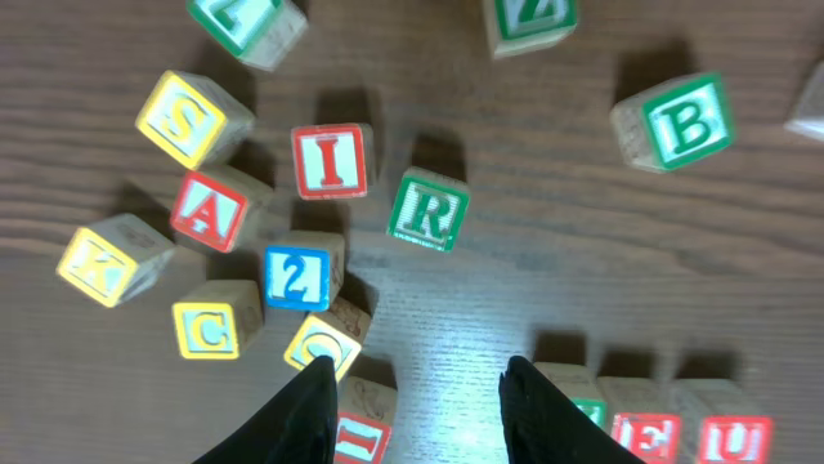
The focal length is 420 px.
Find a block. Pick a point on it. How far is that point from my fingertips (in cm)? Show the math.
Where the fingertips would meet: at (410, 380), depth: about 9.5 cm
Block: at (119, 253), depth: about 19.3 cm
Ahead = object depth - fingertip depth = 19.3 - 9.5 = 9.8 cm
Right of the fingertips: about -13.7 cm
Down from the fingertips: about -2.4 cm
Total distance = sqrt(ahead^2 + right^2 + down^2) = sqrt(9.8^2 + (-13.7)^2 + (-2.4)^2) = 17.0 cm
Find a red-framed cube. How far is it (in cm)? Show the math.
Pixel: (330, 147)
Edge pixels: (294, 163), (370, 159)
Span in the image = sqrt((370 - 294)^2 + (163 - 159)^2) = 76 px
Physical span: about 3.2 cm
Depth = focal length * physical span / span in the image = 420 * 3.2 / 76 = 17.7 cm
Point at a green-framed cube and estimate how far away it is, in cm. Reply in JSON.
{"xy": [255, 26], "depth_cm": 16.5}
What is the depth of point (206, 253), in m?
0.223
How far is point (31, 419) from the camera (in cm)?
25.7
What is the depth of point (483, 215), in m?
0.208
